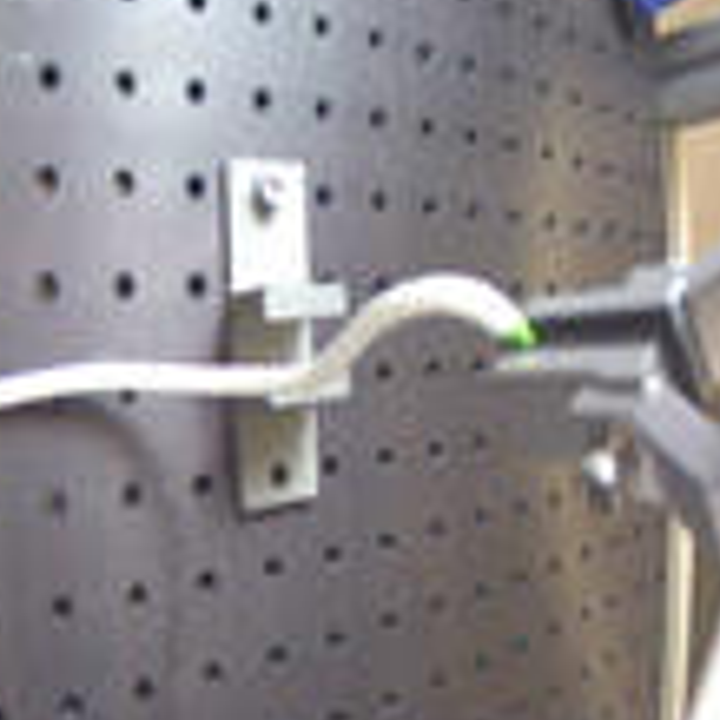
**Tell me the distance from the viewpoint to the spot at <42, 128>. (in millimetres) Return JSON.**
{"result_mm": 191}

**What distance separates the spot at <353, 135> from the camera (millimetres)? Return JSON.**
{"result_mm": 254}

**Length of the straight line joining the spot at <234, 571> and the spot at <320, 155> (millimetres)? Return JSON.**
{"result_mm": 114}

**Is it the spot at <234, 571> or the spot at <9, 571> that's farther from the camera? Return JSON.**
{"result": "spot at <234, 571>"}

**Please report the distance between the lens and the spot at <320, 155>. (in millimetres) Return JSON.**
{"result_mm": 247}

**is the spot at <62, 432> further away than 300 mm from cam
Return JSON.**
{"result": false}

**how far apart the spot at <9, 571> and the spot at <194, 201>
(in millimetres) Return JSON.**
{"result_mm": 105}

